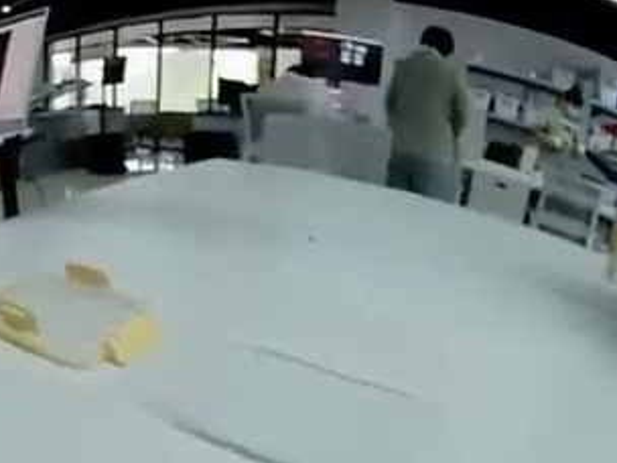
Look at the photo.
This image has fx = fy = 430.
camera to the spot at pixel <57, 171> distance pls
Answer in a sentence. In camera coordinates, the spot at pixel <57, 171> has a depth of 463.3 centimetres.
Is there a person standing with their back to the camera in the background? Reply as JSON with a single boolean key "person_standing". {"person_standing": true}
How far off is the container at <67, 315> from the spot at pixel <203, 319>? Answer in a sentence. The spot at pixel <203, 319> and the container at <67, 315> are 13.0 centimetres apart.
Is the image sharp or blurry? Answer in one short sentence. The image is blurry, with soft edges and little fine detail.
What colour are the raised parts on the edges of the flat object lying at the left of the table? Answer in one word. Yellow
How far into the scene is the container at <67, 315>, counting from the camera? Answer in a sentence. The z-distance from the camera to the container at <67, 315> is 34.5 centimetres.
